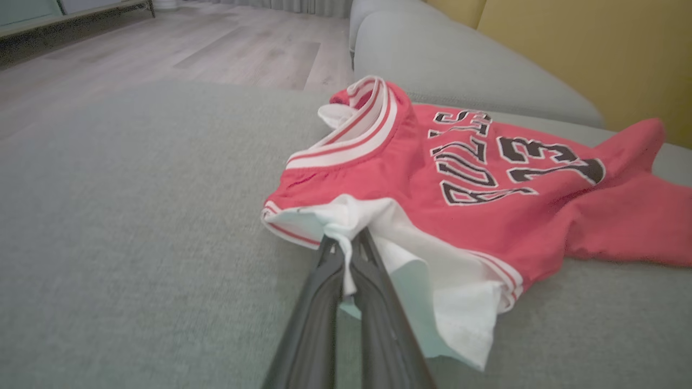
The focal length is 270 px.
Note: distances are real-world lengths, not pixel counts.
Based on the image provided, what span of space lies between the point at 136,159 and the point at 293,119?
155 millimetres

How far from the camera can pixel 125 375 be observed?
12.1 centimetres

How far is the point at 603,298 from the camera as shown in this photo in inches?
6.65

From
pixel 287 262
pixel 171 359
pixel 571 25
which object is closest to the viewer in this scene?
pixel 171 359

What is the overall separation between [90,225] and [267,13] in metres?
3.40

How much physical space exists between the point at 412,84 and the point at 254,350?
572mm

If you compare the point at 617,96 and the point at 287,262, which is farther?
the point at 617,96

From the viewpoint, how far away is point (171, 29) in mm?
1954

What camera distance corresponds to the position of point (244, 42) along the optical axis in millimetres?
1867

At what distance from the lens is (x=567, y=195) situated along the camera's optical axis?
20.7 centimetres

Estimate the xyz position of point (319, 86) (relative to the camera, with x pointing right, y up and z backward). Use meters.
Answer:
(-0.143, 0.641, -1.405)

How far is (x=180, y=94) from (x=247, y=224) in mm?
260

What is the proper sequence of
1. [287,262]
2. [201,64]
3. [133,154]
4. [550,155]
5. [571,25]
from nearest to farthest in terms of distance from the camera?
1. [287,262]
2. [133,154]
3. [550,155]
4. [571,25]
5. [201,64]

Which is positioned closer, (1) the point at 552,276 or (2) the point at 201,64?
(1) the point at 552,276

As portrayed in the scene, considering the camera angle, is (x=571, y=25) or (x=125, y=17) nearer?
(x=571, y=25)

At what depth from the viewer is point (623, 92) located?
605 millimetres

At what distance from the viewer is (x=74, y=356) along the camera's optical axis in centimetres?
12.2

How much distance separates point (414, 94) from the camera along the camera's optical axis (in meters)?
0.55

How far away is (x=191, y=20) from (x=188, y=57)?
3.753 ft

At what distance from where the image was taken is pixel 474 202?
0.689 ft

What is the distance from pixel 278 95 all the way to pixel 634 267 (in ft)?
1.31

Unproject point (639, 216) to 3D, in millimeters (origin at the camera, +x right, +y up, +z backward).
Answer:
(246, -9, -208)

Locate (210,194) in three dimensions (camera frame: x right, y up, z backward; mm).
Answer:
(-104, 9, -200)
